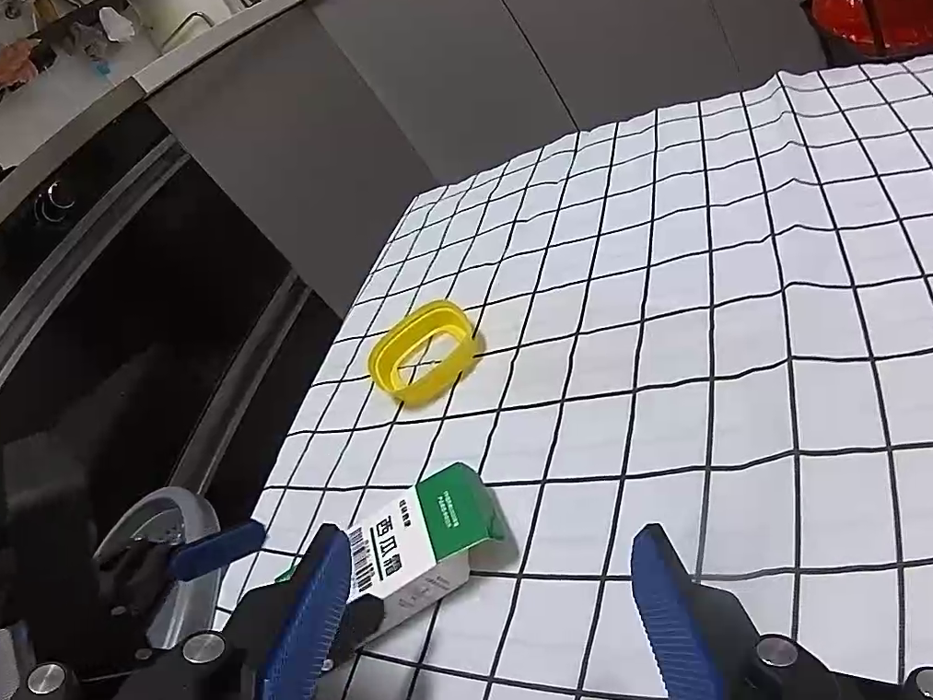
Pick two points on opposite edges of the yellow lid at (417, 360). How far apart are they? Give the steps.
Real size: about 7.2 cm
Edge pixels: (383, 390), (467, 318)
Apparent size = sqrt((467 - 383)^2 + (390 - 318)^2) = 111 px
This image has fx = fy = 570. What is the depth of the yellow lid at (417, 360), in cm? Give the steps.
Depth = focal length * real size / apparent size = 570 * 7.2 / 111 = 37.0 cm
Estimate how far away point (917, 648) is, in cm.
13.0
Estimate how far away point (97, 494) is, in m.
0.522
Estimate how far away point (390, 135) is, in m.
1.098
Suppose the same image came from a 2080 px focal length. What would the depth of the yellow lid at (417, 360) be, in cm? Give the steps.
Depth = focal length * real size / apparent size = 2080 * 7.2 / 111 = 134.9 cm
